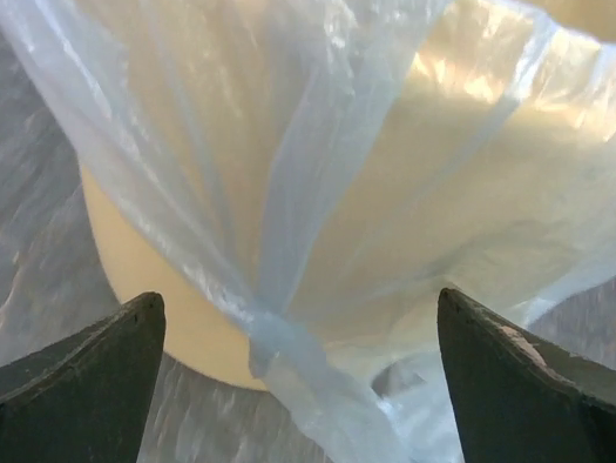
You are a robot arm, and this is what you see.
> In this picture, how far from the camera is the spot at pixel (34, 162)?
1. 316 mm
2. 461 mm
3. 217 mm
1
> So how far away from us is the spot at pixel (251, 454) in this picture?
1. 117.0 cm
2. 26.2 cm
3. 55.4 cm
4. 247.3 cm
2
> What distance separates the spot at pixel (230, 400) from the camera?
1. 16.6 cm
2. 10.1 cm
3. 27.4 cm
3
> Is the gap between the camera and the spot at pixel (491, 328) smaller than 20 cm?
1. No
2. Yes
2
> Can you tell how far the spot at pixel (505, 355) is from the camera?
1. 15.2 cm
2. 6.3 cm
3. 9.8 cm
3
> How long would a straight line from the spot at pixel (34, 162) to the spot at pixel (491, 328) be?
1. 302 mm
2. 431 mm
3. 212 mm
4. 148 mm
1
